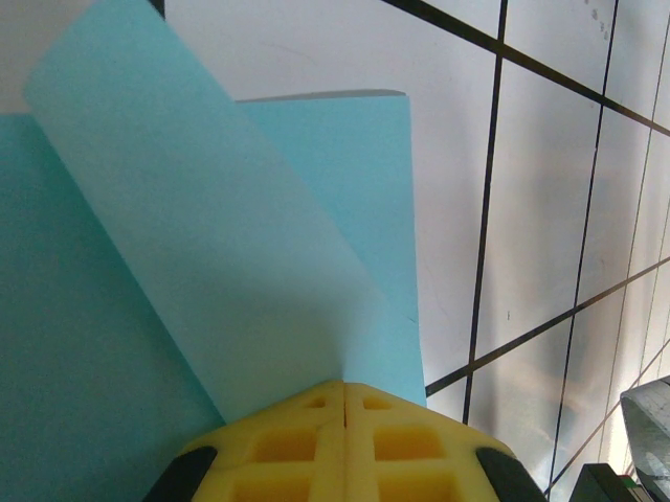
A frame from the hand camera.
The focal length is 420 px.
pixel (x=209, y=405) camera range: 7.4 centimeters
pixel (x=288, y=182) z-depth: 7.6 centimeters
depth to pixel (x=465, y=251): 12.4 centimeters
pixel (x=449, y=396) → pixel (x=209, y=405) length: 8.5 centimeters
pixel (x=553, y=409) depth: 20.6 centimeters
larger camera distance pixel (x=449, y=396) or pixel (x=277, y=33): pixel (x=449, y=396)
